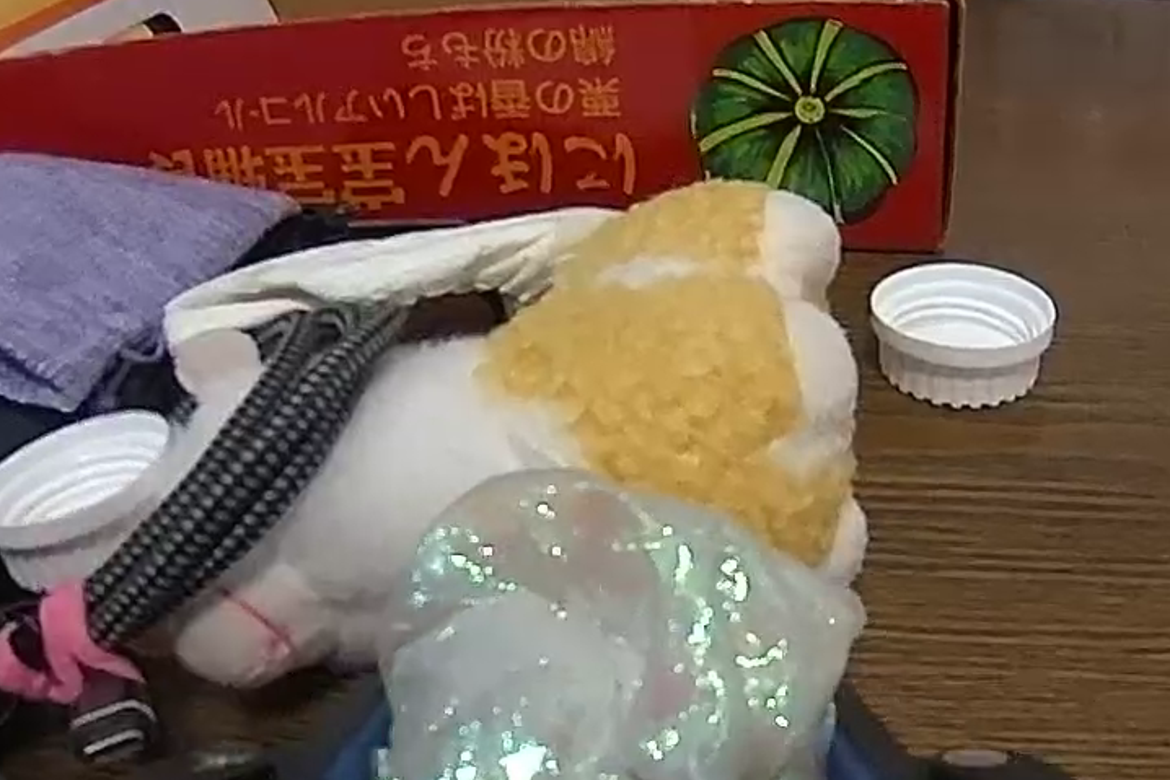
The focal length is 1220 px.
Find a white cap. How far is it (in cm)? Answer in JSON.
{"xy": [70, 477], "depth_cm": 20.3}
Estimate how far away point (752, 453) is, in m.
0.17
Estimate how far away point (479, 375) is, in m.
0.18
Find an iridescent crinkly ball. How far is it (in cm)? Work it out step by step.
Location: (602, 707)
Edge pixels: (388, 712), (824, 759)
Size in pixels = sqrt((824 - 388)**2 + (759 - 712)**2) = 439 px
True size ~ 4.3 cm
Depth = focal length * true size / size in pixels = 1220 * 4.3 / 439 = 11.9 cm
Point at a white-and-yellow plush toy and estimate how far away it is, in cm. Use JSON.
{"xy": [681, 381], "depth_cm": 17.1}
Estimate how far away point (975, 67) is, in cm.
48.3
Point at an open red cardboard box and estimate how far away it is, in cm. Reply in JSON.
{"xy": [439, 118], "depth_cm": 32.8}
